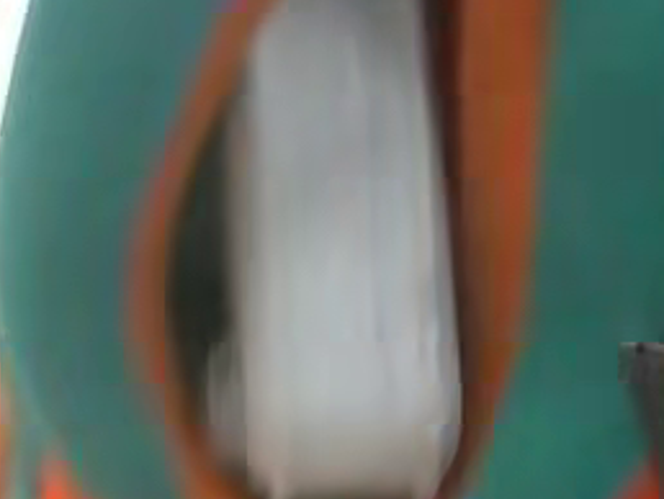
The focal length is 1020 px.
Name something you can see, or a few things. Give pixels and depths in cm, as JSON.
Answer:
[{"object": "white box", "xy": [343, 263], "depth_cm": 9.8}]

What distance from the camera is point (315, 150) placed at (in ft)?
0.323

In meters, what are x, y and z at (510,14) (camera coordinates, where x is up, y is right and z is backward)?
(0.021, 0.015, -0.094)

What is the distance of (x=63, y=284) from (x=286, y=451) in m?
0.027

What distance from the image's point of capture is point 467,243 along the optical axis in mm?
102

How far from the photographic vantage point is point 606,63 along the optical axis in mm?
96

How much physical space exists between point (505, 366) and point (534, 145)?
2.2cm

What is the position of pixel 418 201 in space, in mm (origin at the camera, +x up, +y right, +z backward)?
(4, 8, -101)

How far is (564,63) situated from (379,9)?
1.8 centimetres

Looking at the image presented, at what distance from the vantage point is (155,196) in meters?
0.093

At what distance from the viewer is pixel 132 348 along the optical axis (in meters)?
0.097

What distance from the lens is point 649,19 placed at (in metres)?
0.095

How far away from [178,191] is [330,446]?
2.9cm

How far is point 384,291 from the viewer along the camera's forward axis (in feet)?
0.324

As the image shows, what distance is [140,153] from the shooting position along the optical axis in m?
0.091
